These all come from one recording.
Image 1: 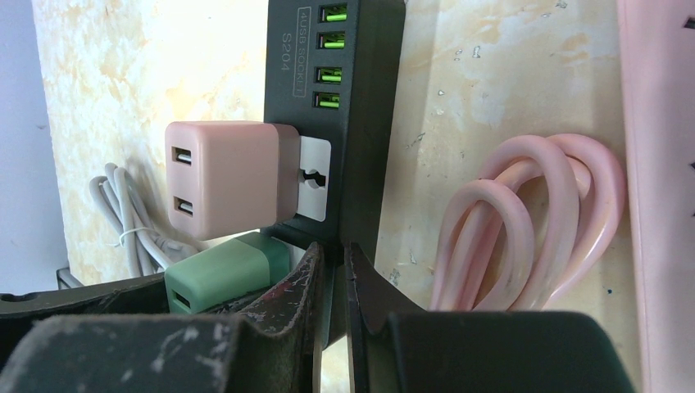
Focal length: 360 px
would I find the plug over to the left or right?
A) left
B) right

A) left

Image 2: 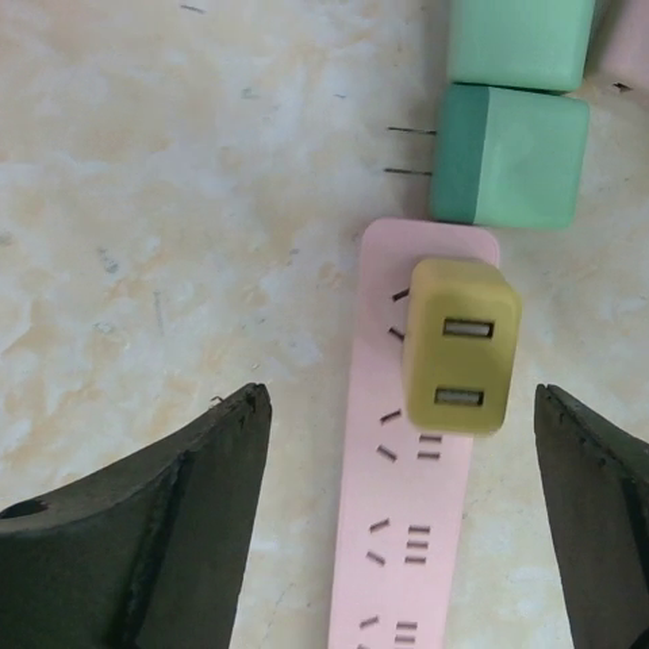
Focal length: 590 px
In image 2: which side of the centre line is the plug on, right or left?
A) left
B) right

B) right

